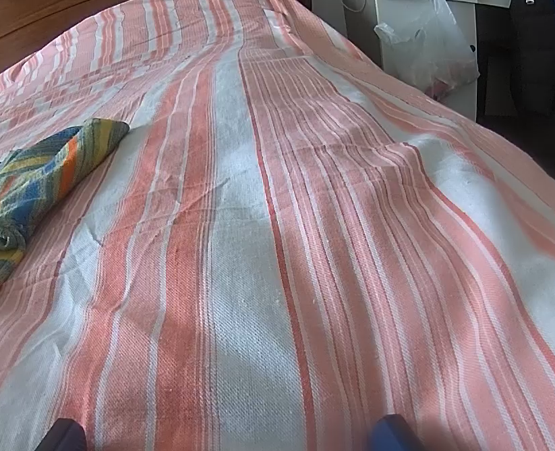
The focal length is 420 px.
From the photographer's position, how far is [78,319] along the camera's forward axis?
0.14m

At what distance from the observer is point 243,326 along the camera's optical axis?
0.408 feet

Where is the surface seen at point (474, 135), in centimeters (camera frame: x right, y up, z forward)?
(16.4, 8.1, 31.6)

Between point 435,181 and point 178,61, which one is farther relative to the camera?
point 178,61

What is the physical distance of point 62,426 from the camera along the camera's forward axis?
87 mm

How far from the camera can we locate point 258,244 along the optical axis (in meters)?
0.16

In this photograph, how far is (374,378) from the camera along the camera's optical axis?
0.10 meters

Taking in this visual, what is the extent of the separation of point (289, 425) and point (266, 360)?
0.86 inches

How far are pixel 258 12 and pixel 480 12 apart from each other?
0.83 metres

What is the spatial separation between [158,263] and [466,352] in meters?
0.12

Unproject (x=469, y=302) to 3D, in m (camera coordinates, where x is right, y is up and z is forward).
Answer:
(0.057, -0.020, 0.113)

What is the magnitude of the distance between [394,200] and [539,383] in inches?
3.92

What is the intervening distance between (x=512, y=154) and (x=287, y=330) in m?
0.27

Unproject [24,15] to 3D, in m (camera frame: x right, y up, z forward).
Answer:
(-1.052, 1.008, 1.437)

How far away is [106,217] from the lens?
21.1 cm

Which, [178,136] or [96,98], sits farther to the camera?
[96,98]

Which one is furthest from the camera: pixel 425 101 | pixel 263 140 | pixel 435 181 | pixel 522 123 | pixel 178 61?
pixel 522 123

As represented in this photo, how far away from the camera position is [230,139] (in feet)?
0.86

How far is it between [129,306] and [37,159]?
257mm

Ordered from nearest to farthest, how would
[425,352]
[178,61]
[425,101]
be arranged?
[425,352], [425,101], [178,61]

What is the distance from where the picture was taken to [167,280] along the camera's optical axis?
0.15m

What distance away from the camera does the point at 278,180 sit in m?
0.20
